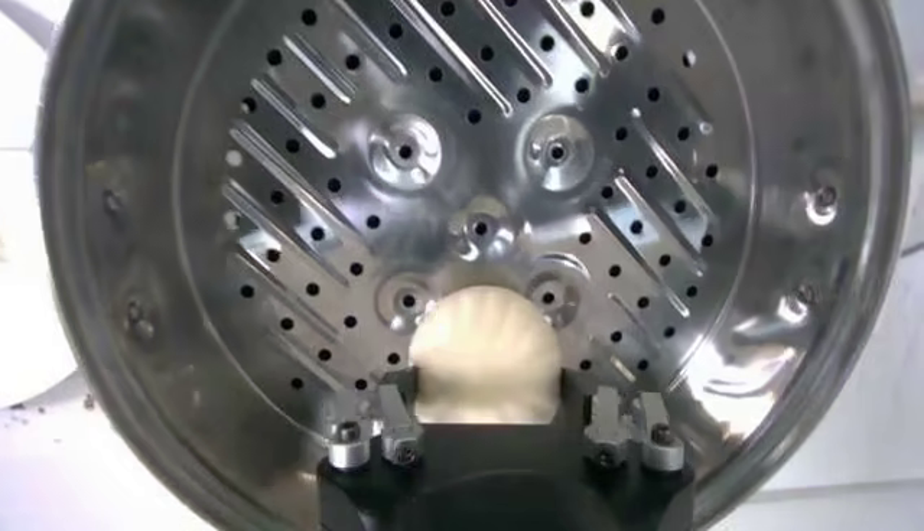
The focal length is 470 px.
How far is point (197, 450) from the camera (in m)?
0.18
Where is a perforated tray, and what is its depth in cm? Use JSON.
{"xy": [477, 188], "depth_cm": 22.6}
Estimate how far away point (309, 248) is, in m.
0.23
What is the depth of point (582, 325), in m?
0.25
